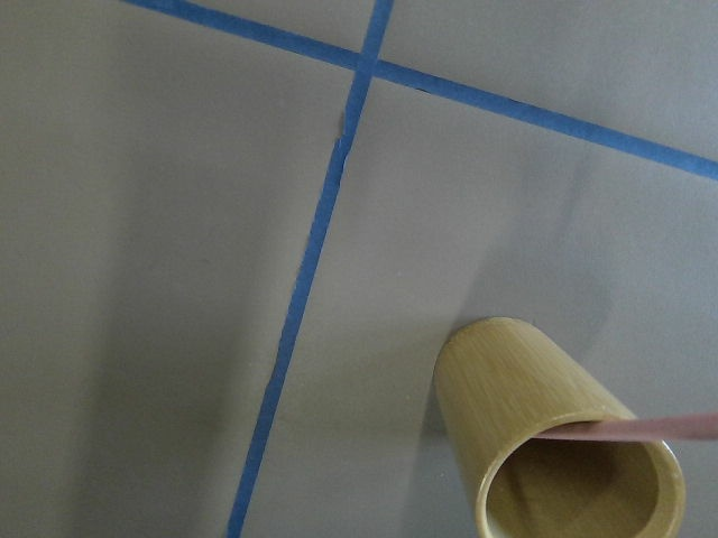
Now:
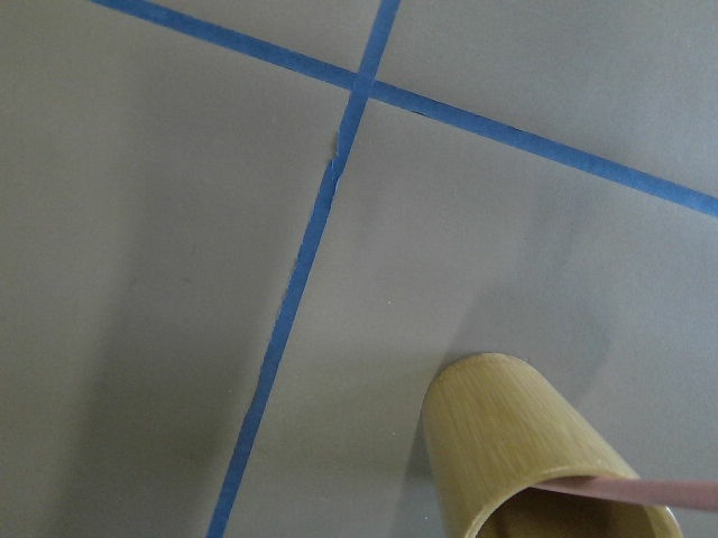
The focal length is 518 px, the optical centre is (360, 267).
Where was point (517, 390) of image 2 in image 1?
[525, 349]
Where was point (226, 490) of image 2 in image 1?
[252, 457]
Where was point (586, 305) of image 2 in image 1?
[587, 268]
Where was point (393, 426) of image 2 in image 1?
[407, 390]
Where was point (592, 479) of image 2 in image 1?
[597, 423]
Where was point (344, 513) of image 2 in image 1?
[365, 474]
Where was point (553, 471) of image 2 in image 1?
[562, 417]
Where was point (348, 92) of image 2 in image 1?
[352, 72]
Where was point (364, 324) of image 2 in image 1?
[376, 295]
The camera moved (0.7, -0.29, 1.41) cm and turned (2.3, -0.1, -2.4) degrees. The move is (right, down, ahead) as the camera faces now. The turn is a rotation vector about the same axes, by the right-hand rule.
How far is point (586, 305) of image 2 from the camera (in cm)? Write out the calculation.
Same point in image 1: (587, 268)
Lens distortion: small
Corrected for the turn = (587, 268) rotated by (-2.3, 0.1, 2.4) degrees = (588, 298)
Shift in y = 298 − 305 = -7 px, too small to triangulate
Depth by eye ≈ 30.5 cm
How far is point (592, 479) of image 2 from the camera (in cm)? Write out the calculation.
Same point in image 1: (597, 423)
Lens distortion: small
Corrected for the turn = (597, 423) rotated by (-2.3, 0.1, 2.4) degrees = (594, 456)
Shift in y = 456 − 479 = -23 px
Pixels from centre = 456 − 267 = 189 px
Depth = (focal length × move down − pixels from centre × move ahead) / shift = (518 × (-0.29) − 189 × 1.41) / (-23) = (-150.22 − 266.49) / (-23) = -416.71 / (-23) = 18.1 cm
